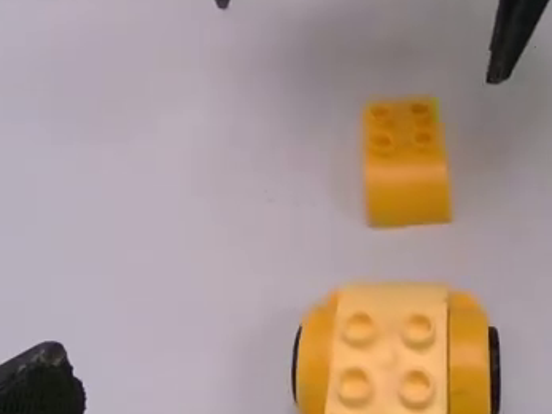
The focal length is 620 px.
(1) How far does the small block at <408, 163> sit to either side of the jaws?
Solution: 1.4 centimetres to the right.
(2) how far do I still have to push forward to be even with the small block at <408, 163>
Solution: Roughly 14.0 centimetres.
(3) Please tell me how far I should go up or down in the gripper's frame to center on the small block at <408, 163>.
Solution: 3.4 centimetres down.
